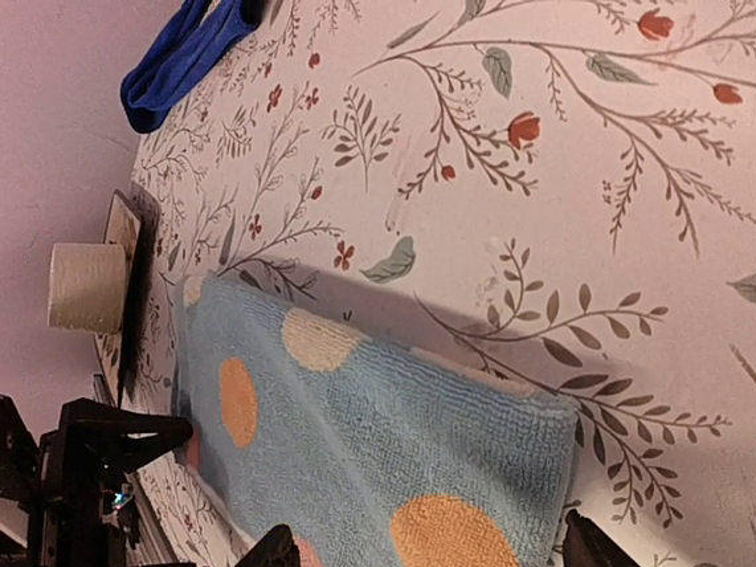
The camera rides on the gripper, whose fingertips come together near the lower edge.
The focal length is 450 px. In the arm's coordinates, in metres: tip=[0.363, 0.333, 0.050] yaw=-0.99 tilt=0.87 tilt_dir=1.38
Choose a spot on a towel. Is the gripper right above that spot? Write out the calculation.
Towel: pixel (413, 469)
Going straight down, the gripper lands at: (488, 519)
Offset right in the picture ≈ -0.023 m
Offset up in the picture ≈ 0.012 m
Picture right, in the arm's axes = (cos(yaw), sin(yaw)) = (cos(-0.99), sin(-0.99)) = (0.549, -0.836)
Picture up, in the arm's axes = (-sin(yaw), cos(yaw)) = (0.836, 0.549)
Move = offset right × picture right + offset up × picture up = -0.023 × (0.549, -0.836) + 0.012 × (0.836, 0.549) = (-0.003, 0.026) m
New position = tip + move = (0.363, 0.333) + (-0.003, 0.026) = (0.360, 0.359) m
Distance to move = √((-0.003)² + 0.026²) = 0.026 m
Lined up (within 0.02 m)? 0.026 ≥ 0.02, so no
